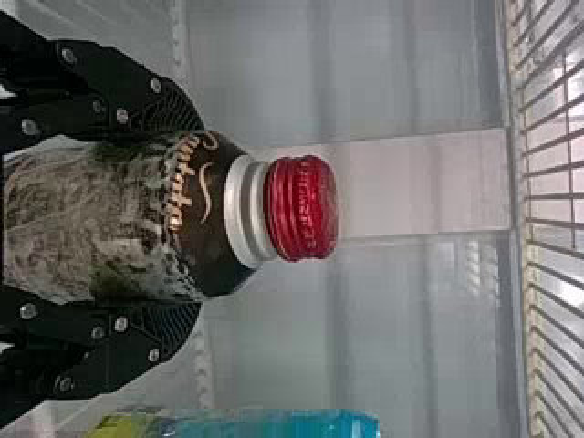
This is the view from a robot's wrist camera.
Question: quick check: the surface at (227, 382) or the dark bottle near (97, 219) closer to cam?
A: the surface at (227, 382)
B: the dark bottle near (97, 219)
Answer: B

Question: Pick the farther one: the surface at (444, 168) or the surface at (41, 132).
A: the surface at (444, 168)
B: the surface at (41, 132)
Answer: A

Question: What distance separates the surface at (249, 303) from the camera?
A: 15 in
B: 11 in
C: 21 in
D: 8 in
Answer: A

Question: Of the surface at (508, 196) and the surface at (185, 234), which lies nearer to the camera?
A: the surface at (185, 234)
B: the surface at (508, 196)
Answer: A

